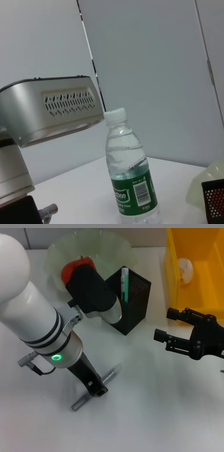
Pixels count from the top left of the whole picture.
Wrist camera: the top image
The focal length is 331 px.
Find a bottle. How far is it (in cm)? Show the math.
Position in the image: (130, 171)
Opposite edges: (109, 173), (148, 163)
Apparent size = sqrt((148 - 109)**2 + (173 - 163)**2) = 40 px
True size ~ 5.8 cm
Depth = focal length * true size / apparent size = 331 * 5.8 / 40 = 48.0 cm
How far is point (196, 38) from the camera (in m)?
0.605
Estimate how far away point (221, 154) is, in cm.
63.0
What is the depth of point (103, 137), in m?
0.950
